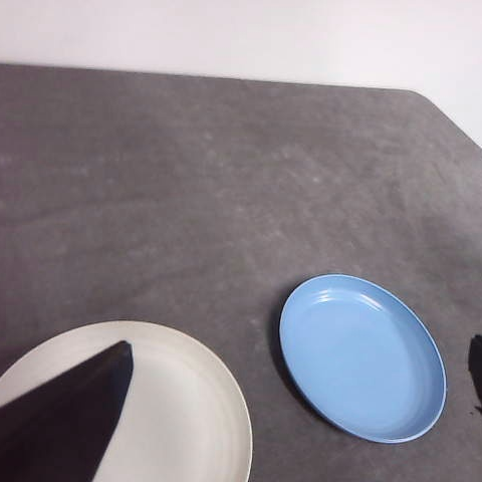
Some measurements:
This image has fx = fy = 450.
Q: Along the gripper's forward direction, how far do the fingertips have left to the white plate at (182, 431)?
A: about 0.203 m
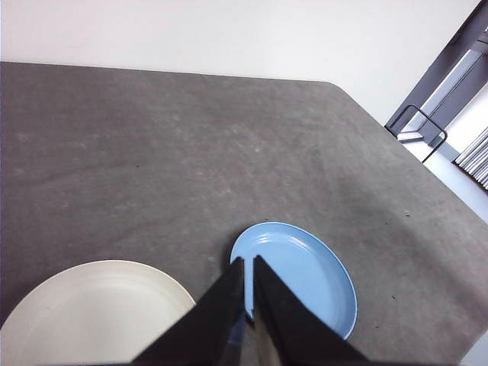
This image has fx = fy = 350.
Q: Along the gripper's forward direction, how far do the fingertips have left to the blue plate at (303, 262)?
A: about 0.367 m
